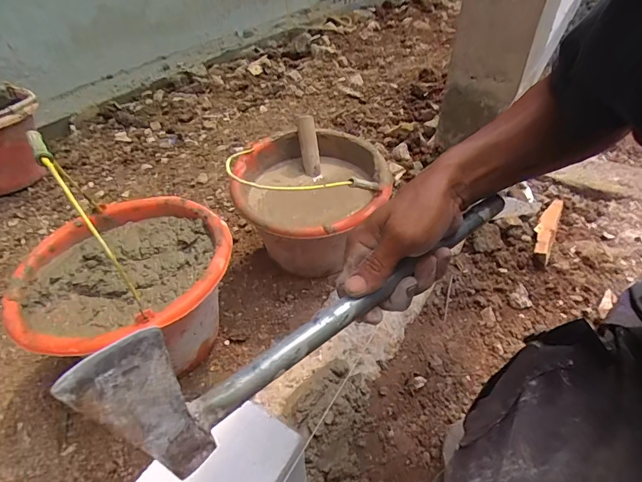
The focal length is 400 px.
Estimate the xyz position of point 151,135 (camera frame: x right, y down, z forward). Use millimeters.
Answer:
(-488, -305, 1152)

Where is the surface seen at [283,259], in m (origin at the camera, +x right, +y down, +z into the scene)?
(-0.069, 0.034, 0.726)

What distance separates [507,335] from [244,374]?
567 millimetres

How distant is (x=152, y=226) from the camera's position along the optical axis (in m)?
0.62

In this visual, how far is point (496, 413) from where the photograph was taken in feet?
1.05

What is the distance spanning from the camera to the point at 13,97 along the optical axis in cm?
97.6

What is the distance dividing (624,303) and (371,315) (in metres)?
0.30

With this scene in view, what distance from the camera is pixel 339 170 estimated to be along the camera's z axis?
0.77 metres

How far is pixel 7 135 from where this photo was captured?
0.85 metres

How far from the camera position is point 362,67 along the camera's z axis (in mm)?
1578

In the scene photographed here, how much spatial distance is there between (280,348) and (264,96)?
1245 millimetres

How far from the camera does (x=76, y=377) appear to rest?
208 millimetres

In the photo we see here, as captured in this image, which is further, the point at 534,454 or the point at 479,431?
the point at 479,431

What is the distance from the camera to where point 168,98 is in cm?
132.8

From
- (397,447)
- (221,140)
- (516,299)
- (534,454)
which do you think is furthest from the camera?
(221,140)

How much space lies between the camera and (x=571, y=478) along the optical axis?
24.2 cm

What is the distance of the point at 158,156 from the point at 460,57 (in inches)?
31.51

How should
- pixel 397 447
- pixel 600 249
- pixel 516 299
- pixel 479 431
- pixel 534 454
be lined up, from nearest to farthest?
pixel 534 454 < pixel 479 431 < pixel 397 447 < pixel 516 299 < pixel 600 249

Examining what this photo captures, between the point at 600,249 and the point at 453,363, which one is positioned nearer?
the point at 453,363

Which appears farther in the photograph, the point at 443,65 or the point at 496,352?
the point at 443,65

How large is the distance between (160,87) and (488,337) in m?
1.29

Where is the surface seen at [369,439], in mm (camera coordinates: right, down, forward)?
(67, 272, 547)

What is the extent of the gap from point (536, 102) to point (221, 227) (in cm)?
42.4
